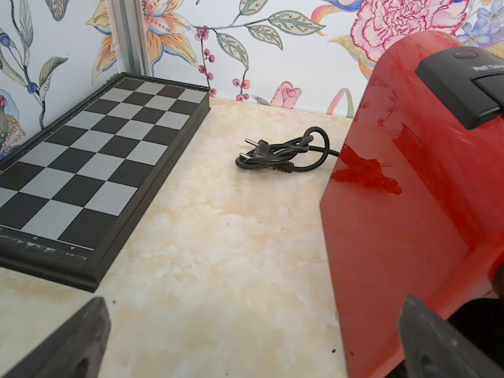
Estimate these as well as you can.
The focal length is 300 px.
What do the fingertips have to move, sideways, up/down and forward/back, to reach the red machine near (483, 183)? Head 10.3 centimeters to the right, 1.4 centimeters up and 4.9 centimeters forward.
